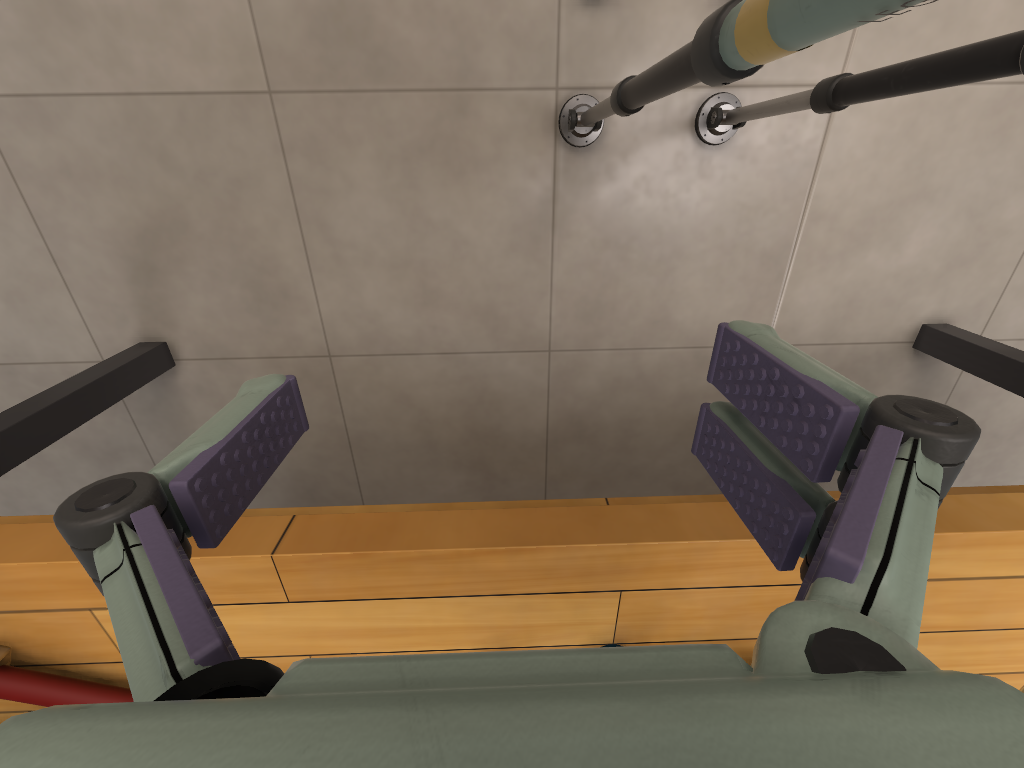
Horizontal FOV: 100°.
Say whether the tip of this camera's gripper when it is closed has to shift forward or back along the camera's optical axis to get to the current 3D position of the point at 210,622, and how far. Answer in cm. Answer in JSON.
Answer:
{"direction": "back", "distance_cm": 7.3}

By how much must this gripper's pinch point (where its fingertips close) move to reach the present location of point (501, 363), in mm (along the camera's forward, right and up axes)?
(1063, -27, 60)

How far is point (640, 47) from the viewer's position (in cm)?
87.7

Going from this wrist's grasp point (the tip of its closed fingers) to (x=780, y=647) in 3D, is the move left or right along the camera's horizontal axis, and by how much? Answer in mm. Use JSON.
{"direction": "right", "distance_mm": 27}

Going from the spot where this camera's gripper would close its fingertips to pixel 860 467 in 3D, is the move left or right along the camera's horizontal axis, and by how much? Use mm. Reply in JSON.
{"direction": "right", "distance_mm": 54}

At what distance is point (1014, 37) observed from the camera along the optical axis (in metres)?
0.38

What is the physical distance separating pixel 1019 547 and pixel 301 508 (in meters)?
0.84

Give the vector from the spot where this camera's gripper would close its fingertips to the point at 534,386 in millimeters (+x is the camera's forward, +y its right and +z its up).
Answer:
(1099, 66, -4)

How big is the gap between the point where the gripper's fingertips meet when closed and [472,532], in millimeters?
385

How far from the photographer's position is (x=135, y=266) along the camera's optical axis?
3.434 ft

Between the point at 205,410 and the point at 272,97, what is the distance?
2.765 feet

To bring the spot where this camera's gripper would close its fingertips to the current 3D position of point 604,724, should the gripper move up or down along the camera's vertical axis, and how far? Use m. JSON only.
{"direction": "down", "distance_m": 0.022}

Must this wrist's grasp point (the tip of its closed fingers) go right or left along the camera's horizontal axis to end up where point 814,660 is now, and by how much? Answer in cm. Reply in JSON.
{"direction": "right", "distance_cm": 2.9}

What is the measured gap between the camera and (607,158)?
968 mm

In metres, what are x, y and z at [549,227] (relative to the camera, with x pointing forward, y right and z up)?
(1.032, 0.090, 0.375)

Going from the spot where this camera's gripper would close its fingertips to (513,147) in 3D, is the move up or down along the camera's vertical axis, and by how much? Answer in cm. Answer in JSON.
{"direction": "up", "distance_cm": 52.7}

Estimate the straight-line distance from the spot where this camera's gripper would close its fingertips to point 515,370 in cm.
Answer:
107.5

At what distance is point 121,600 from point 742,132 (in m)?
1.21

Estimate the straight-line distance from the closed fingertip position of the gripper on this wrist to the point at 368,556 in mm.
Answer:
402

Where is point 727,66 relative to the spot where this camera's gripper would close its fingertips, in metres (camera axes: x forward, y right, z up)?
(0.199, 0.167, 0.246)
